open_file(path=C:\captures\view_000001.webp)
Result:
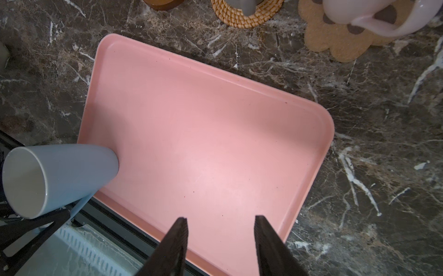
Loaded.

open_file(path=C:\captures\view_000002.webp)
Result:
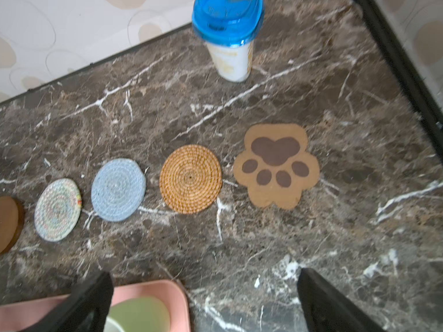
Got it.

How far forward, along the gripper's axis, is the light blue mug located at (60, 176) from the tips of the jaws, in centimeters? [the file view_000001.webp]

9.0

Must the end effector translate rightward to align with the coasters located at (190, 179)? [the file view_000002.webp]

no

